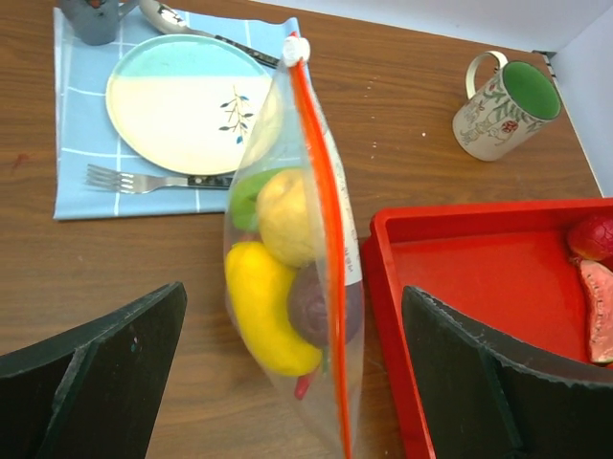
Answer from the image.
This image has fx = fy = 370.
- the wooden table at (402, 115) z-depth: 0.571 meters
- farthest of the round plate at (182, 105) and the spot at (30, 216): the round plate at (182, 105)
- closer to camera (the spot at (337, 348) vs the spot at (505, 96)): the spot at (337, 348)
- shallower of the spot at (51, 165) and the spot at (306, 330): the spot at (306, 330)
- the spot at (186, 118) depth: 0.447 meters
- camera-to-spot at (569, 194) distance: 0.627 meters
